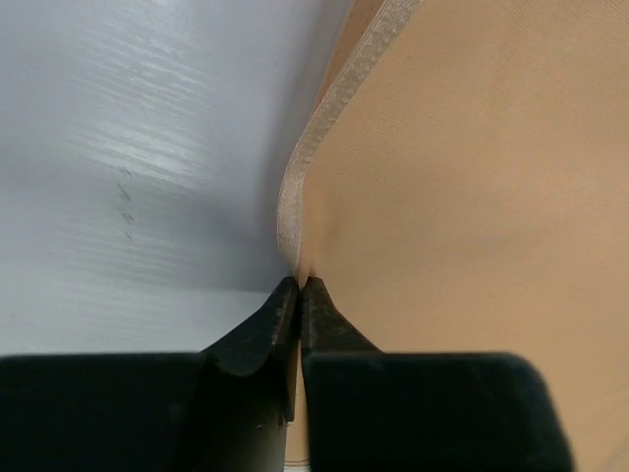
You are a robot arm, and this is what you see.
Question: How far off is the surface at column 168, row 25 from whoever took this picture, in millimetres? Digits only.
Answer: 101

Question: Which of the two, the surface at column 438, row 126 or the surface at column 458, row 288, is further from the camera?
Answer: surface at column 458, row 288

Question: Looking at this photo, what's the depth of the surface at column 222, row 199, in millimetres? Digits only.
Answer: 127

